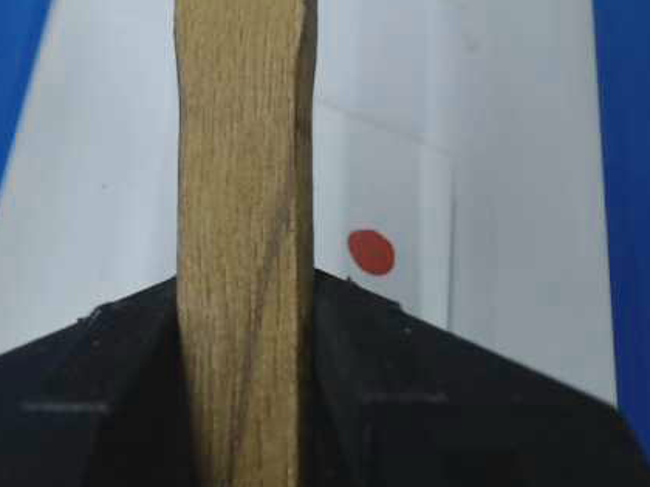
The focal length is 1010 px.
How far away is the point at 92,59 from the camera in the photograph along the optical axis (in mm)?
319

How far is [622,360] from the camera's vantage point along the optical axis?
15.08 inches

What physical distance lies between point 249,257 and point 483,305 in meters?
0.237

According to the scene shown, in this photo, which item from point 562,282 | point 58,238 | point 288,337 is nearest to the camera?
point 288,337

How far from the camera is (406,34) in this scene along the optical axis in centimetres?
38.6

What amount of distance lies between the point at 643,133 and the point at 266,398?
342mm

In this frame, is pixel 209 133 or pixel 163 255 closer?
pixel 209 133

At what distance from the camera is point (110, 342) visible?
0.357ft

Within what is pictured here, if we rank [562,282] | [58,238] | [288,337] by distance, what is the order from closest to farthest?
[288,337] → [58,238] → [562,282]

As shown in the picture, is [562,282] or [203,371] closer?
[203,371]

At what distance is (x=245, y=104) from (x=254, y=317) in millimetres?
28

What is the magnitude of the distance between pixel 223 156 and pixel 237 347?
2.5 cm

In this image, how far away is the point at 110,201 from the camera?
12.00 inches

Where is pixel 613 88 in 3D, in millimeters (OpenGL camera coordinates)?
(122, 65, -435)

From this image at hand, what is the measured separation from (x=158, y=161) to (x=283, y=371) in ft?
0.656

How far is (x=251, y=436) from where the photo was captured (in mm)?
128

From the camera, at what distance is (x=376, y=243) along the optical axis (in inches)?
12.68

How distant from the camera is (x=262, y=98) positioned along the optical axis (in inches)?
5.25

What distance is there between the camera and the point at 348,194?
0.325 meters

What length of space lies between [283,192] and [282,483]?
37mm

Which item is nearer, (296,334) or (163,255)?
(296,334)

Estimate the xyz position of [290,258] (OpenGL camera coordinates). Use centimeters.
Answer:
(-0.5, -0.2, -13.0)

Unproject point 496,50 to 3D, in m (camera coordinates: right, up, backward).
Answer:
(0.068, 0.077, -0.406)
